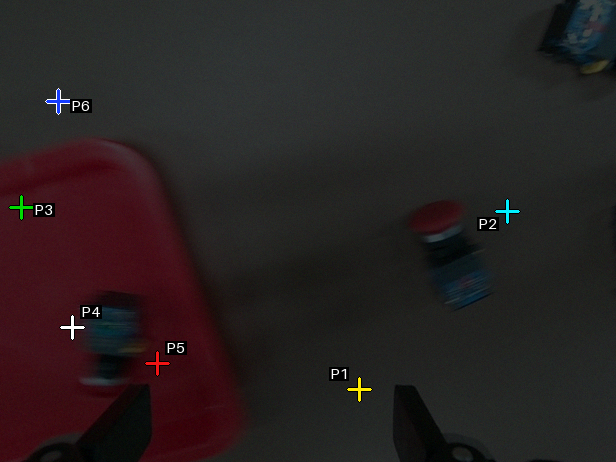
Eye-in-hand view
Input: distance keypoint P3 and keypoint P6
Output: ~3.3 in
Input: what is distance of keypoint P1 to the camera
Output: ~14.1 in
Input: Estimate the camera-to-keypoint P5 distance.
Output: ~13.3 in
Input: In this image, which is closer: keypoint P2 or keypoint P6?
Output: keypoint P6
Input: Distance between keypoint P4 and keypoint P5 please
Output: ~2.9 in
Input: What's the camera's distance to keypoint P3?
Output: ~11.8 in
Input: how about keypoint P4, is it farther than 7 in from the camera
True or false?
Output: true
